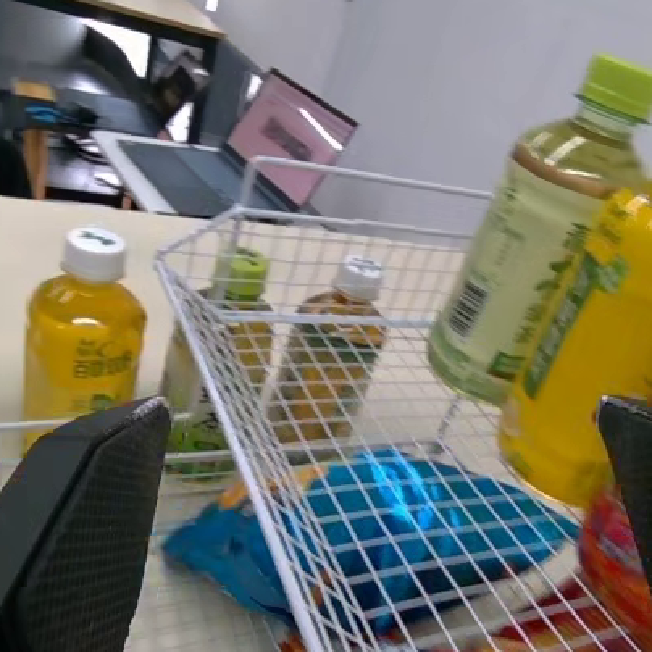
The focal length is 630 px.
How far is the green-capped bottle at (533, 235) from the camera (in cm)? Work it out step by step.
True size ≈ 14.9 cm
Endpoints: (442, 378), (640, 68)
Apparent size = √((640 - 442)² + (378 - 68)²) = 368 px
Depth = focal length × true size / apparent size = 630 × 14.9 / 368 = 25.5 cm
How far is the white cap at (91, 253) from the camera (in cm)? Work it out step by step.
True size ≈ 2.8 cm
Endpoints: (65, 248), (125, 260)
Apparent size = √((125 - 65)² + (260 - 248)²) = 61 px
Depth = focal length × true size / apparent size = 630 × 2.8 / 61 = 28.9 cm
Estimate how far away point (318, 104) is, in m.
1.172
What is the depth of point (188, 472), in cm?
38.1
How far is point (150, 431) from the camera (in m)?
0.092
